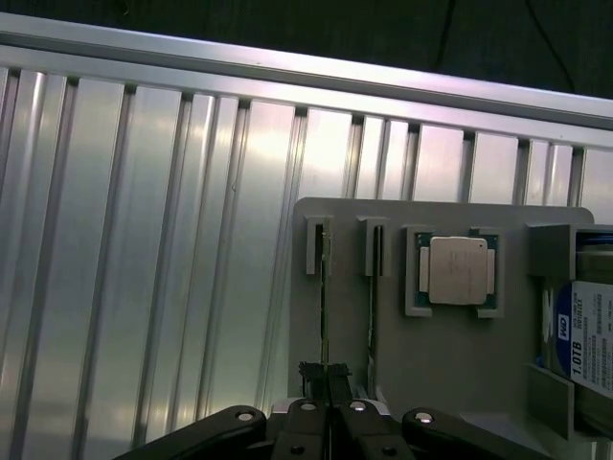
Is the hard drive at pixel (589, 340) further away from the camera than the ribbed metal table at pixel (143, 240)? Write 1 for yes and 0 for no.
0

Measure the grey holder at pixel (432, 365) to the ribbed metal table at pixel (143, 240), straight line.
About 212 millimeters.

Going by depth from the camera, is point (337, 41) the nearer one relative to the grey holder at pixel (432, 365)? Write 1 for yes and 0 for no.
0

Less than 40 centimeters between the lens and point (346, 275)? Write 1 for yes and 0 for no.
1

